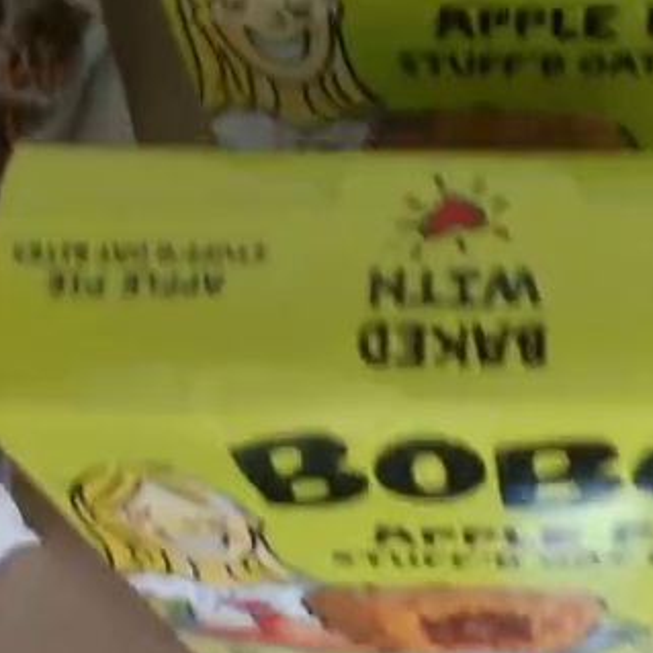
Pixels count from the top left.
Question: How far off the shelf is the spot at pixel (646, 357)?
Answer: 15.2 centimetres

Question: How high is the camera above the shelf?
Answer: 32.3 centimetres

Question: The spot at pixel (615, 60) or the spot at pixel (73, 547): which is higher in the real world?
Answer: the spot at pixel (615, 60)

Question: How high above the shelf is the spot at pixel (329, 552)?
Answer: 9.8 centimetres

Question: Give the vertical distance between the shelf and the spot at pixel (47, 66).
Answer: 4.4 centimetres

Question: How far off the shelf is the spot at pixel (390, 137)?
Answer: 7.0 centimetres

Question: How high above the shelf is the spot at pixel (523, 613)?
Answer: 6.1 centimetres

